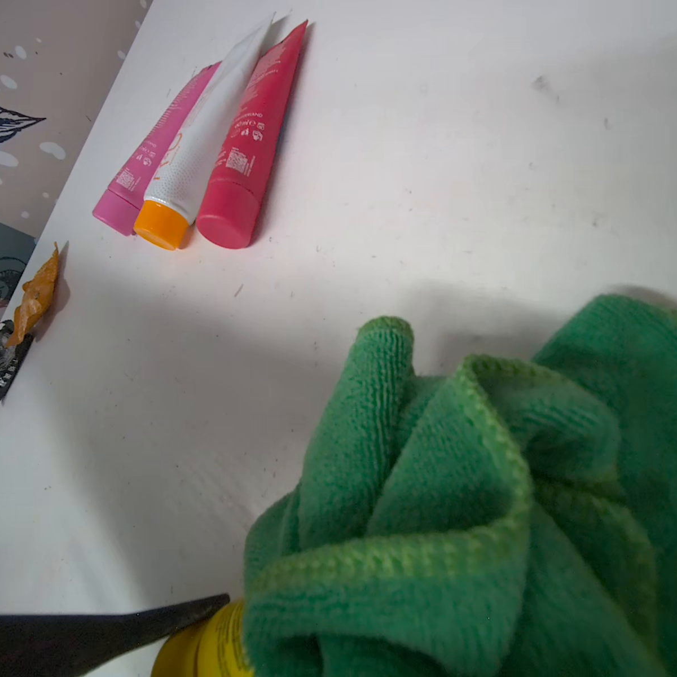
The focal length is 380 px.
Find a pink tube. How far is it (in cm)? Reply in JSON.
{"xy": [228, 210], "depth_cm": 16.7}
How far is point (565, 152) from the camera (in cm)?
10.6
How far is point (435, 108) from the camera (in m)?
0.133
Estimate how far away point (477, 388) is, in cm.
6.3
